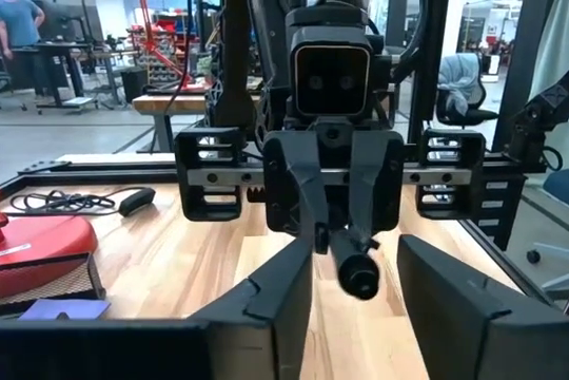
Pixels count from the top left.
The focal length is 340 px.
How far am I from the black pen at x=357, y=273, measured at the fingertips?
0.7 centimeters
